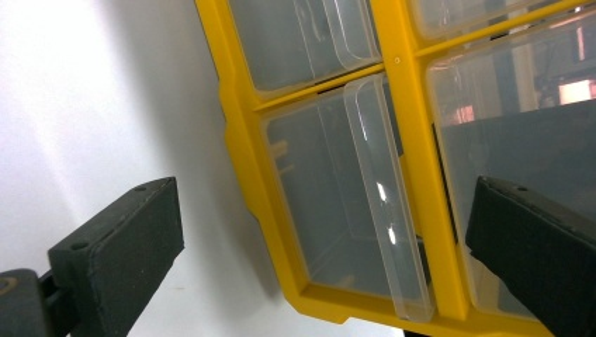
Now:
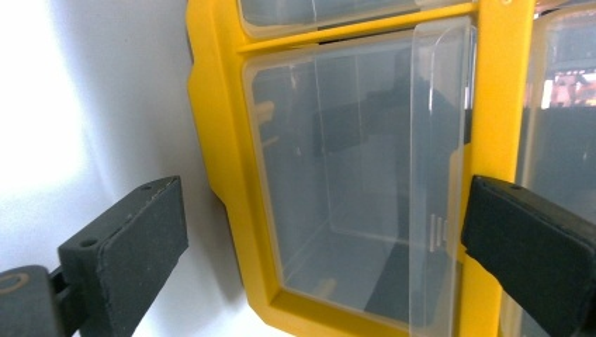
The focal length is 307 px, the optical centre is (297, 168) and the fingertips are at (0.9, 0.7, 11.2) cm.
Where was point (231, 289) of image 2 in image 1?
[271, 288]
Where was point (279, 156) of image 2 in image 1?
[296, 179]
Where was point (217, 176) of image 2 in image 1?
[250, 198]
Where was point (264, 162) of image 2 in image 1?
[282, 184]
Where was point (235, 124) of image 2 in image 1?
[257, 159]
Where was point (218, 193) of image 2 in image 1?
[252, 211]
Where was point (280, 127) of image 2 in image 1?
[294, 157]
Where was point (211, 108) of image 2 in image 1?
[240, 151]
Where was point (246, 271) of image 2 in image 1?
[280, 272]
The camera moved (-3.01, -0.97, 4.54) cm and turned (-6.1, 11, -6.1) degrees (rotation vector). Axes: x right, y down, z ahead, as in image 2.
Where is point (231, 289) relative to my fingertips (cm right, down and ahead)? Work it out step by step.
Same point in image 1: (271, 288)
Lens distortion: small
Without the rotation = (271, 288) rotated by (6.1, -11, 6.1) degrees = (201, 249)
Disparity in y = 249 − 289 = -40 px
Pixels from centre = 249 − 168 = 81 px
Depth = (focal length × move down − pixels from centre × move ahead) ÷ disparity = (307 × (-0.97) − 81 × 4.54) ÷ (-40) = (-297.79 − 367.74) ÷ (-40) = -665.53 ÷ (-40) = 16.6 cm
Right of the camera = (x − centre x) × depth ÷ focal length = (231 − 297) × 16.6 ÷ 307 = -3.6 cm
Down from the camera = (y − centre y) × depth ÷ focal length = (289 − 168) × 16.6 ÷ 307 = 6.5 cm
From the fingertips = (right, down, depth) − fingertips = (-3.6, 6.5, 16.6) − (0.9, 0.7, 11.2) = (-4.5, 5.8, 5.4) cm
Between the fingers? no
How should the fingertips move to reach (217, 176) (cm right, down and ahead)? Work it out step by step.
Same point in image 1: (250, 198)
Lens distortion: small
Without the rotation = (250, 198) rotated by (6.1, -11, 6.1) degrees = (186, 157)
Disparity in x = 186 − 217 = -31 px
Pixels from centre = 186 − 297 = -111 px
Depth = (focal length × move right − pixels from centre × move ahead) ÷ disparity = (307 × (-3.01) − (-111) × 4.54) ÷ (-31) = (-924.07 − (-503.94)) ÷ (-31) = -420.13 ÷ (-31) = 13.6 cm
Right of the camera = (x − centre x) × depth ÷ focal length = (217 − 297) × 13.6 ÷ 307 = -3.5 cm
Down from the camera = (y − centre y) × depth ÷ focal length = (176 − 168) × 13.6 ÷ 307 = 0.4 cm
From the fingertips = (right, down, depth) − fingertips = (-3.5, 0.4, 13.6) − (0.9, 0.7, 11.2) = (-4.4, -0.3, 2.4) cm
Between the fingers? no
